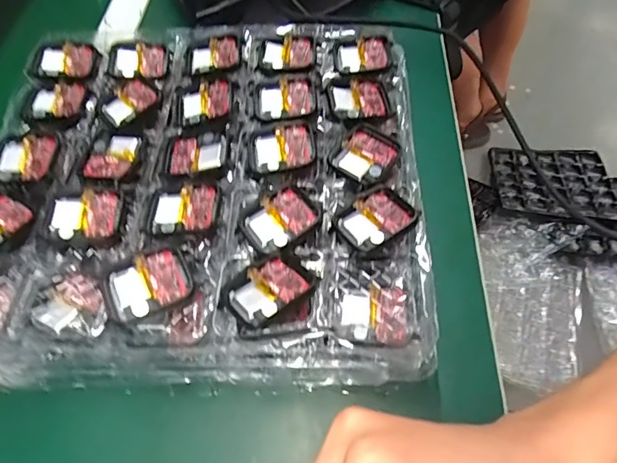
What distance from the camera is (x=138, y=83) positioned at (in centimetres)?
34.6

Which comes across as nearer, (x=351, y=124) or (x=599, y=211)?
(x=351, y=124)

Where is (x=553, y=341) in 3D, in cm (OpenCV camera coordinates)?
(50.4, 22.5, 94.5)

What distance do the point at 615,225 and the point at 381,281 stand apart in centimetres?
100.1

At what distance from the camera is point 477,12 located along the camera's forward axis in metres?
0.94

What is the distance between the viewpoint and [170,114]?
33.6 centimetres

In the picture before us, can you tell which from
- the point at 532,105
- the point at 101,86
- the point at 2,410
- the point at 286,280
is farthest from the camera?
the point at 532,105

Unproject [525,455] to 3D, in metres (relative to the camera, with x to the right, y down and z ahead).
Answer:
(0.093, 0.095, 0.197)

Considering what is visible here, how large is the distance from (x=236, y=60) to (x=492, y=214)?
2.923 feet

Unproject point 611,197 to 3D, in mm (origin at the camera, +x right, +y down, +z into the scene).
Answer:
(727, -82, 1091)

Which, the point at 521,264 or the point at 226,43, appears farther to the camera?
the point at 521,264

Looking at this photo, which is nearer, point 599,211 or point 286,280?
point 286,280

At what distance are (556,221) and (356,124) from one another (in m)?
0.93

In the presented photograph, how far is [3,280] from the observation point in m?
0.27

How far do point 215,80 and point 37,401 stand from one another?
23.1 cm

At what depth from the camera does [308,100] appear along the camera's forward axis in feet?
1.07

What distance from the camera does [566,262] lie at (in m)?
1.02

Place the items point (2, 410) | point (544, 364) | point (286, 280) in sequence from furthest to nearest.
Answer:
1. point (544, 364)
2. point (2, 410)
3. point (286, 280)

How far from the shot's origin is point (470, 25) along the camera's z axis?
98.8 cm

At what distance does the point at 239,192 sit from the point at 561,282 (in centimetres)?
92.8

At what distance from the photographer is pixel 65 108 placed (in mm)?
335

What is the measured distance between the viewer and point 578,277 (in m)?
1.01

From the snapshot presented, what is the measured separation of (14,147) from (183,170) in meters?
0.11
